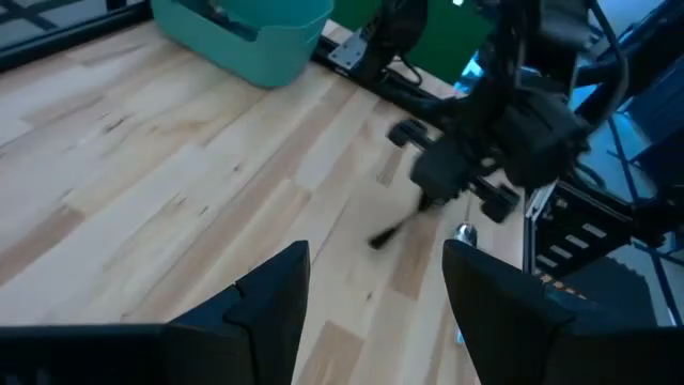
Prompt: Is the handle at 394,229 left or right of the robot hand?
Response: Right

Prompt: How far away along the pointing direction is the handle at 394,229 from the gripper fingertips?
Response: 13.2 inches

